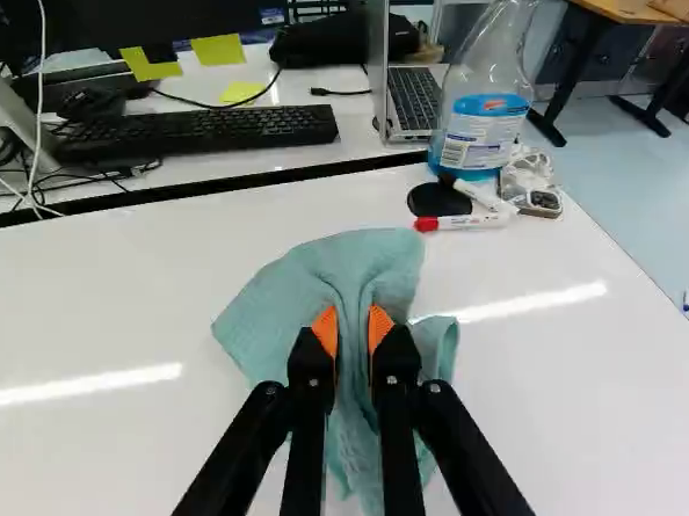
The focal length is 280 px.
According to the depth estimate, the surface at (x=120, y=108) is 0.540 m from the camera.
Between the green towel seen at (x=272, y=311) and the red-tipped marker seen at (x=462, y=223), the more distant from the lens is the red-tipped marker.
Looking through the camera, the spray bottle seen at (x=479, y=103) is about 0.334 m away.
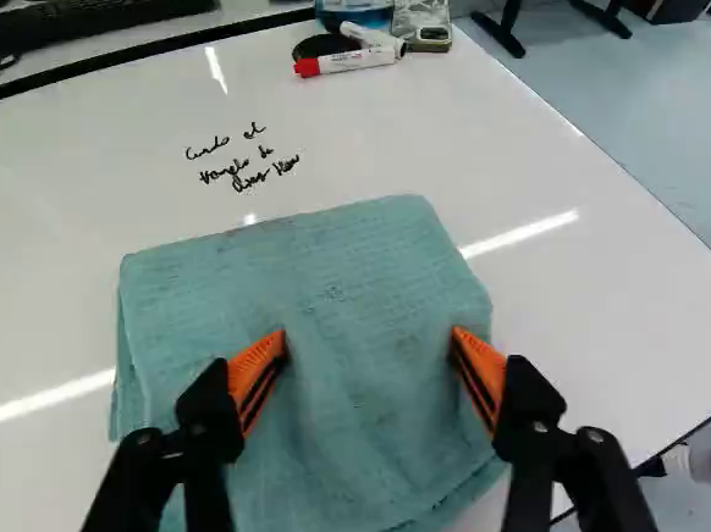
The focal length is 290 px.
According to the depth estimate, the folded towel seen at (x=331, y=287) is 0.209 m from the camera.
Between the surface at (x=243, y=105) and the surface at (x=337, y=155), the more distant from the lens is the surface at (x=243, y=105).
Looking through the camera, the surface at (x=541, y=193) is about 0.259 m away.
